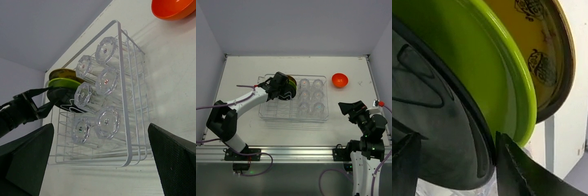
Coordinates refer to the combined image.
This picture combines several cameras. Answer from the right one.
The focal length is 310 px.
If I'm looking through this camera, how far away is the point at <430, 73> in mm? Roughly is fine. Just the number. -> 121
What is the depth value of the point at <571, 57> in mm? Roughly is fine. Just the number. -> 157
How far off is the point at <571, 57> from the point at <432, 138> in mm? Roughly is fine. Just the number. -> 80
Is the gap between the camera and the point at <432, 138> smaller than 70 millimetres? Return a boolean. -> false
